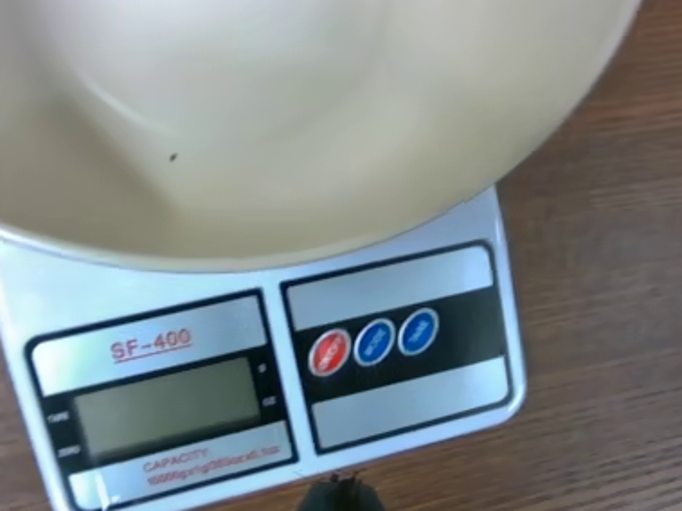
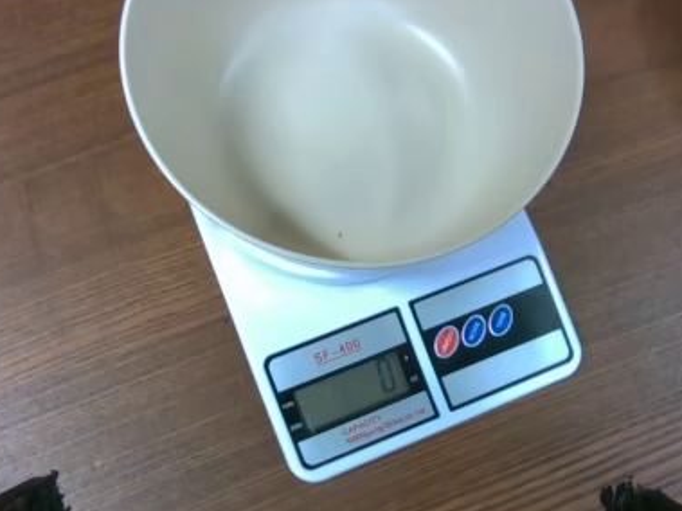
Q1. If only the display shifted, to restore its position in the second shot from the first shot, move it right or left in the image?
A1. right

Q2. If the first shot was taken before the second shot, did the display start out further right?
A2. no

